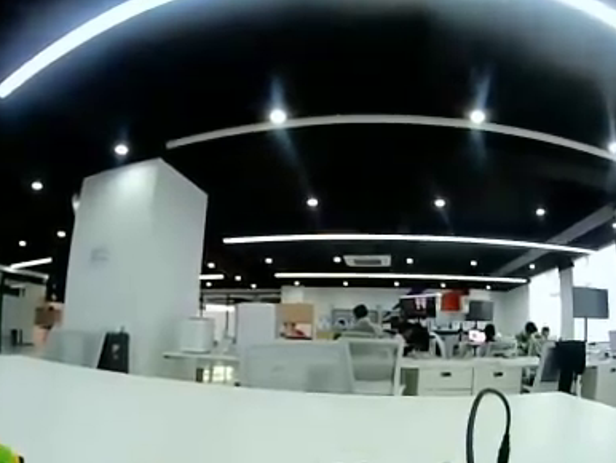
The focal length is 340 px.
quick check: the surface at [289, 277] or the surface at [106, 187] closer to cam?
surface at [106, 187]
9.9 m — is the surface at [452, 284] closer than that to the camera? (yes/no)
Yes.
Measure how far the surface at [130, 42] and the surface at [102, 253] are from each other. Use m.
1.88
